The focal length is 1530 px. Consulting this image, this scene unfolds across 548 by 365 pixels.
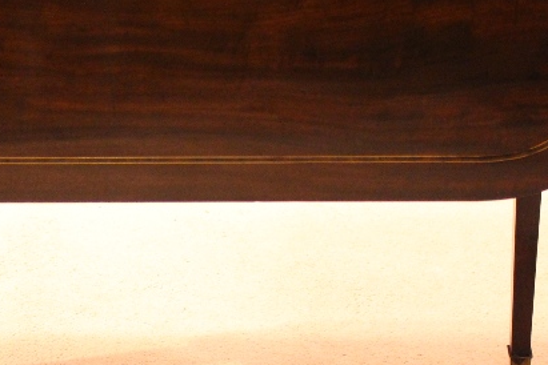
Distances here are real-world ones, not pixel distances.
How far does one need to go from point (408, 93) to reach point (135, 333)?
967 millimetres

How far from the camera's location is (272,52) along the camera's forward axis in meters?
1.51

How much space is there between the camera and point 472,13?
59.1 inches

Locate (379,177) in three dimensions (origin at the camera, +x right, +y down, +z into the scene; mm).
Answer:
(108, -5, 1585)

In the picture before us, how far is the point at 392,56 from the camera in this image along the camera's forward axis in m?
1.52

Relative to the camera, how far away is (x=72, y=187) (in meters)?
1.58

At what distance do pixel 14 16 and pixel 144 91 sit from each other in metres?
0.15

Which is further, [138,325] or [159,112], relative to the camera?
[138,325]

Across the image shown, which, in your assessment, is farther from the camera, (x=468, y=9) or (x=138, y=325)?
(x=138, y=325)

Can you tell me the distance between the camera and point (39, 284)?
2.52 metres

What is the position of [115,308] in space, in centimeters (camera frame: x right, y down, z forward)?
(-25, 20, 245)

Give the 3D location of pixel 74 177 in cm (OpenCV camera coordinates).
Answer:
(-21, 0, 157)

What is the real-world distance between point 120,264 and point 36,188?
1.02 metres

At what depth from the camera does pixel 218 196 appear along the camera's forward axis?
5.27 feet

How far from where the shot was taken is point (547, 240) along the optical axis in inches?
106

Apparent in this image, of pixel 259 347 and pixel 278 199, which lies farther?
pixel 259 347

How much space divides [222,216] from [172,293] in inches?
12.1

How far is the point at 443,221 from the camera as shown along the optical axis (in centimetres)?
275

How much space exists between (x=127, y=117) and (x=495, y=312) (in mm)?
1084

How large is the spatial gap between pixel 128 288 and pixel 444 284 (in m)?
0.52

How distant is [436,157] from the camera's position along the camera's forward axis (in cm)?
157
